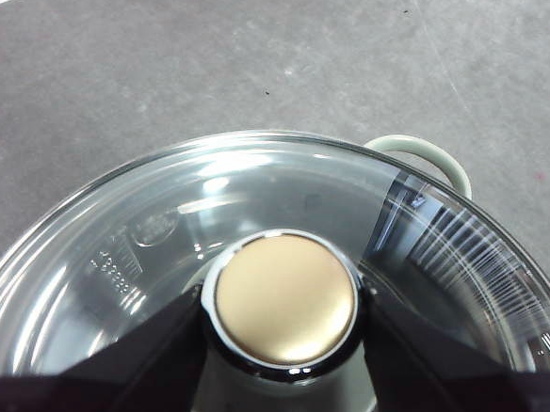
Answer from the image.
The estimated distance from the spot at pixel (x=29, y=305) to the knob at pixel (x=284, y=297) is 12.2 centimetres.
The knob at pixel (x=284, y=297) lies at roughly 10.6 centimetres from the camera.
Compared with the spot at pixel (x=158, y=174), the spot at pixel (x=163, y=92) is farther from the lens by 23.8 centimetres.
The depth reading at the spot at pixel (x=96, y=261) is 18.7 centimetres.
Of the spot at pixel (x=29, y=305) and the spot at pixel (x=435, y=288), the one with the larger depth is the spot at pixel (x=435, y=288).
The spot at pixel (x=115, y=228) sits 19.0 centimetres from the camera.
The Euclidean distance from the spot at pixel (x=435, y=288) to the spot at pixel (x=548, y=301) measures 4.9 centimetres.
